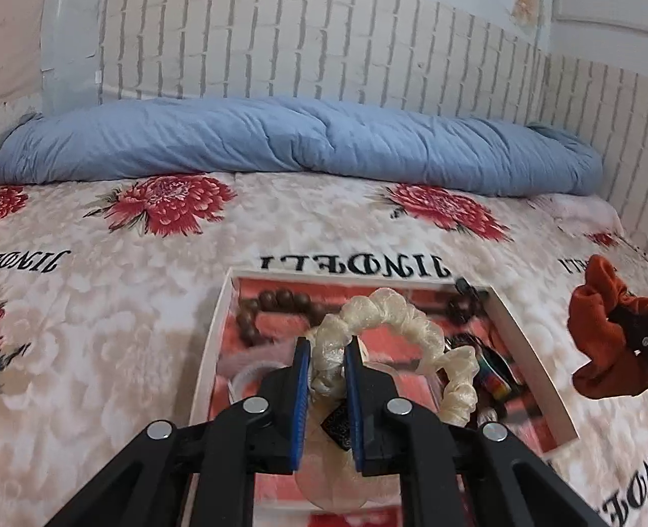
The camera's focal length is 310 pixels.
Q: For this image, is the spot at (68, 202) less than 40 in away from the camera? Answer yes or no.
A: yes
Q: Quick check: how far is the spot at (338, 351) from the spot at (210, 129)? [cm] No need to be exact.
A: 66 cm
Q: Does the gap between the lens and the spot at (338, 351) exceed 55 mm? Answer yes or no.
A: yes
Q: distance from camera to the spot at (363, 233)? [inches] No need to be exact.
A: 20 in
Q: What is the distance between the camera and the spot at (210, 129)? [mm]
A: 620 mm
